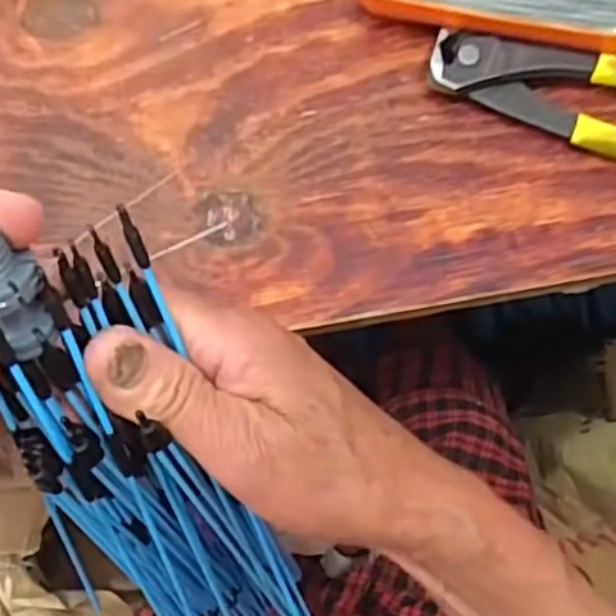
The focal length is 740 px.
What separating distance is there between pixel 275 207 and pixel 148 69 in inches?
3.78

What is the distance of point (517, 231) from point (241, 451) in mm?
184

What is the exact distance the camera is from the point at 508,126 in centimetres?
36.2

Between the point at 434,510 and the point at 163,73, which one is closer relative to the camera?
the point at 434,510

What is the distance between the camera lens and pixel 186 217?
35.4cm

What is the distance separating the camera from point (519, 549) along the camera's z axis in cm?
23.5

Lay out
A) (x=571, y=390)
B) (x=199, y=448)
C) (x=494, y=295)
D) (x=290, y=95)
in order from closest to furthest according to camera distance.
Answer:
(x=199, y=448) → (x=494, y=295) → (x=290, y=95) → (x=571, y=390)

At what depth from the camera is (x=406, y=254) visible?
341 millimetres

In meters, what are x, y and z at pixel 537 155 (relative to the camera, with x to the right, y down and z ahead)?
(0.106, -0.068, 0.359)

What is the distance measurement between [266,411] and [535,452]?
0.65 metres

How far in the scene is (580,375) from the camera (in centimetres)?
93.7

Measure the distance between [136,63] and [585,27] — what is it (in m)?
0.21

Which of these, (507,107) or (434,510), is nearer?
(434,510)

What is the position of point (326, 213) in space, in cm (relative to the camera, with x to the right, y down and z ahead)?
(0.9, -4.1, 35.1)

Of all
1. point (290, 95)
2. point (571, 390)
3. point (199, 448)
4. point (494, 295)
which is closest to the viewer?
point (199, 448)

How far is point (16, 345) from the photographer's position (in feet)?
0.68

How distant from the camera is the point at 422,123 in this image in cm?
36.4

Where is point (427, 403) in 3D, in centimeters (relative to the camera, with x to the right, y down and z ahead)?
(8.9, 7.2, 54.9)

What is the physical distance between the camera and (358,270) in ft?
1.12

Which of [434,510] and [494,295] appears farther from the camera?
[494,295]

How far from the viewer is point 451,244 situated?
0.34 meters

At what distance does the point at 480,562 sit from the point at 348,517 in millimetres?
49
